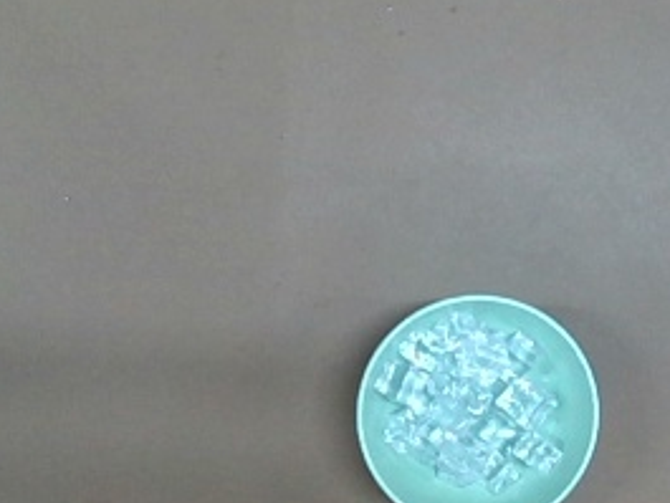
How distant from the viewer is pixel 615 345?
0.577 meters

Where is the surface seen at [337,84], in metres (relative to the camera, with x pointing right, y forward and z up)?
(0.003, 0.589, 0.097)

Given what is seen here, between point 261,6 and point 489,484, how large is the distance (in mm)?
310

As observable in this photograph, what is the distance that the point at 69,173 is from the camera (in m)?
0.602

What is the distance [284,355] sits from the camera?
1.944 feet

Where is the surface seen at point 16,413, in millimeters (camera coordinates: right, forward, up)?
(-191, 606, -99)

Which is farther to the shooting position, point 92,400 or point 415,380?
point 92,400

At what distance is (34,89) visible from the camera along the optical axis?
1.978 ft

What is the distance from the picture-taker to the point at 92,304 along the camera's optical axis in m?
0.601

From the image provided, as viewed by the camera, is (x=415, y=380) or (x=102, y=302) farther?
(x=102, y=302)

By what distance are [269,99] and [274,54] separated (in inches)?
1.04

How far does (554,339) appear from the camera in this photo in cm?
54.4

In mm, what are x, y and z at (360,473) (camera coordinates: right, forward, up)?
(16, 589, -136)

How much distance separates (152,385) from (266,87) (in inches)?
7.49

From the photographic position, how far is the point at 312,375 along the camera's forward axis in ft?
1.940

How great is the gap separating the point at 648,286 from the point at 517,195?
97 millimetres

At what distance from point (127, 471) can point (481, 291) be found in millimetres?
240

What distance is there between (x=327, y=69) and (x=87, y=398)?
0.243 meters

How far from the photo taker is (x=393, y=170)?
1.924ft

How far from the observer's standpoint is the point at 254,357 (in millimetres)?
594
